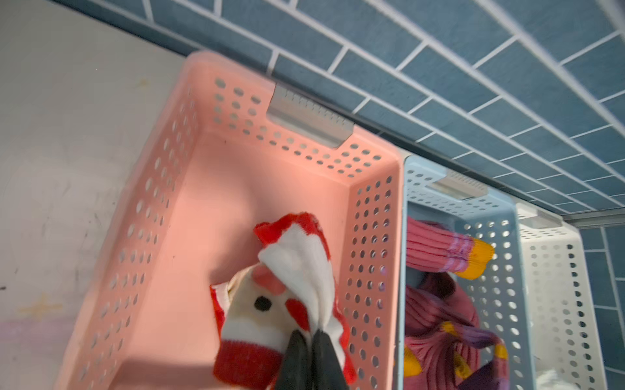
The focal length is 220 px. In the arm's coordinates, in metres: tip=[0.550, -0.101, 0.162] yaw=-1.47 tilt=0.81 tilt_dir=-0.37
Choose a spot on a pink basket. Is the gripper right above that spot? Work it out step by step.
Pink basket: pixel (237, 111)
Spot straight below the gripper: (245, 292)
Error right in the image: about -0.025 m
Error up in the image: about 0.156 m
Image right, in the arm's axes = (cos(yaw), sin(yaw)) = (cos(-1.47), sin(-1.47)) = (0.101, -0.995)
Image up, in the arm's axes = (-sin(yaw), cos(yaw)) = (0.995, 0.101)
Move = error right * image right + error up * image up = -0.025 * (0.101, -0.995) + 0.156 * (0.995, 0.101) = (0.153, 0.041) m
New position = tip + move = (0.550, -0.101) + (0.153, 0.041) = (0.703, -0.060) m
Distance to move = sqrt(0.153^2 + 0.041^2) = 0.158 m
Lined up (within 0.02 m)? 0.158 >= 0.02, so no
